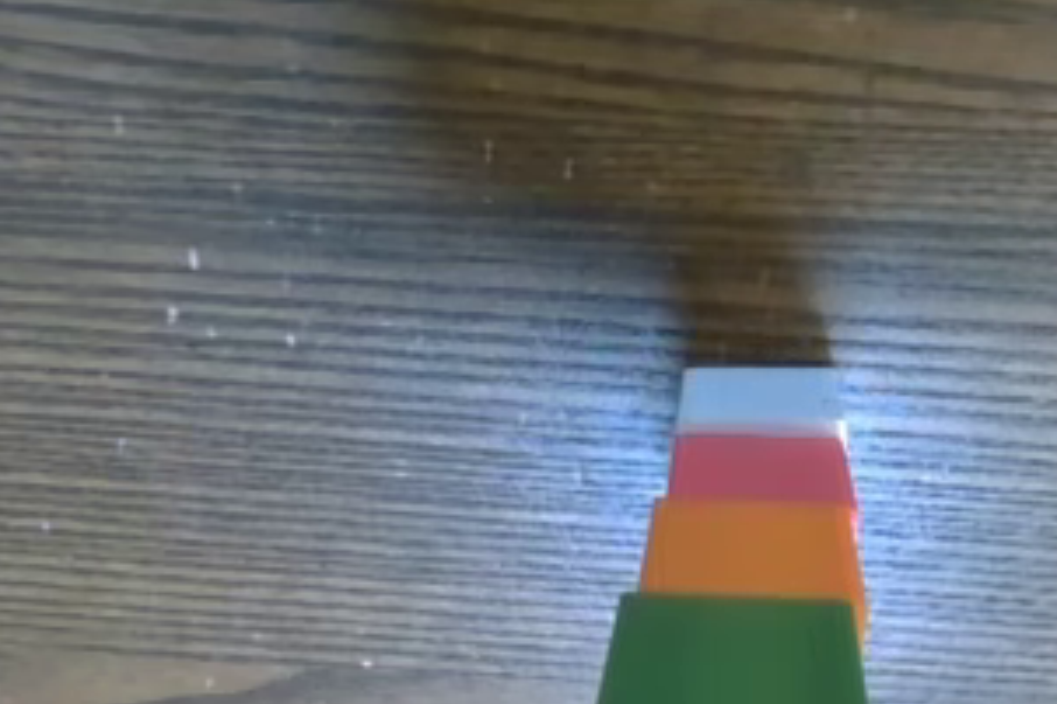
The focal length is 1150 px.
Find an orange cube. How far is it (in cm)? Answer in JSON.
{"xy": [733, 544], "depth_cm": 13.8}
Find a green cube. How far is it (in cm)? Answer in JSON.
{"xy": [733, 667], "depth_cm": 11.5}
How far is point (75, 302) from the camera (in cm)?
19.5
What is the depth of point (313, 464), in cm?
20.6
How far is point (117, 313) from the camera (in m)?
0.20
